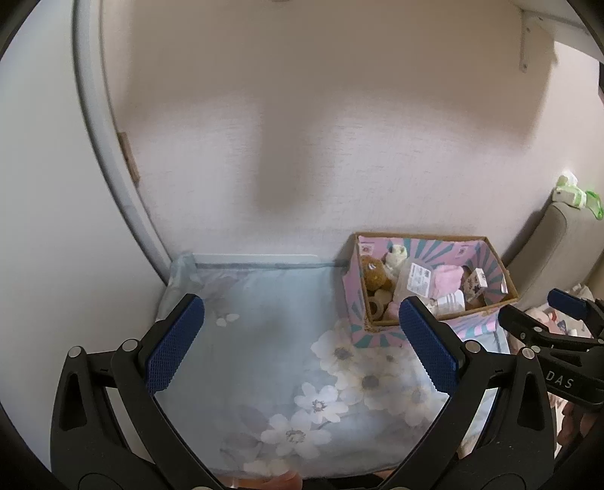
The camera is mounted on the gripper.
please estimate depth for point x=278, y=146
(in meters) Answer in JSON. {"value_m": 0.253}
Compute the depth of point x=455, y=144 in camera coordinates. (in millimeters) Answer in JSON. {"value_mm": 248}
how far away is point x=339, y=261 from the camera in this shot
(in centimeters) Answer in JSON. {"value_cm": 39.5}
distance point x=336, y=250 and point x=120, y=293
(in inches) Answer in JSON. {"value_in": 13.5}
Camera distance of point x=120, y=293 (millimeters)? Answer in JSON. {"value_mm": 244}
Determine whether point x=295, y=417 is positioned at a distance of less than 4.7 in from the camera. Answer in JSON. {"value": false}
